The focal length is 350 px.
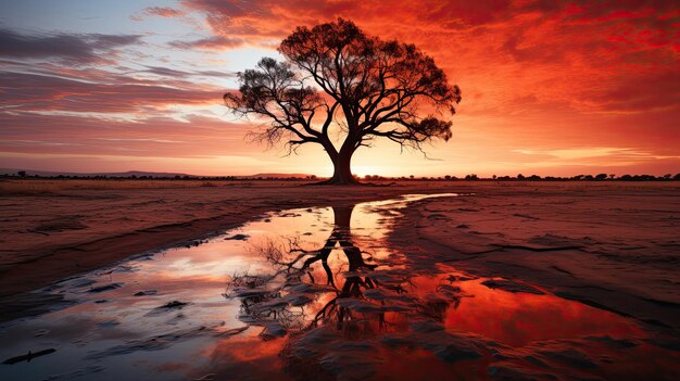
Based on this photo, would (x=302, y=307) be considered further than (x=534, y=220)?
No

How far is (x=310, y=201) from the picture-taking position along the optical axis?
1385 centimetres

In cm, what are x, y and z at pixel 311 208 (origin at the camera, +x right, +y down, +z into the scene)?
(-93, 59, 1125)

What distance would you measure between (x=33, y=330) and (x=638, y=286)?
4.38 meters

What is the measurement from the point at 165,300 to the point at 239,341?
1.13 meters

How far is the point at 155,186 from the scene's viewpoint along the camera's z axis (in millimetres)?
23797

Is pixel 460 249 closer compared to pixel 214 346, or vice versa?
pixel 214 346

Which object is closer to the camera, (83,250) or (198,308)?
(198,308)

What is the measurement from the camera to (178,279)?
340 cm

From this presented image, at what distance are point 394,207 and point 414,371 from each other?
9.56 meters

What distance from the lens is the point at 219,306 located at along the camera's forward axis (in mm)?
2637

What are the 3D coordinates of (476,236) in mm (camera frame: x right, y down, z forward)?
(2119, 709, 5441)

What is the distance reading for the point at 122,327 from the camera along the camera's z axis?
2244mm

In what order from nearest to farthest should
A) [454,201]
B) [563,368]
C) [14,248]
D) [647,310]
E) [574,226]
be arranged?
[563,368] → [647,310] → [14,248] → [574,226] → [454,201]

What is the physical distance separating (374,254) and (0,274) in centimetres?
383

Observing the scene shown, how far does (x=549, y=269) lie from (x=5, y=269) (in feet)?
17.6

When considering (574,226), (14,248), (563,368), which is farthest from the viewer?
(574,226)

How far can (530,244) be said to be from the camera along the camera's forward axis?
4.55 metres

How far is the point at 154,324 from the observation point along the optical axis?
7.49ft

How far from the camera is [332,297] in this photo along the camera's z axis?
2.86m

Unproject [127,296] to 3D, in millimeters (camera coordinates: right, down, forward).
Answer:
(-1731, 868, 2854)

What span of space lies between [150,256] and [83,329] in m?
2.34

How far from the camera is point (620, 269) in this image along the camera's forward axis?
3.29 m
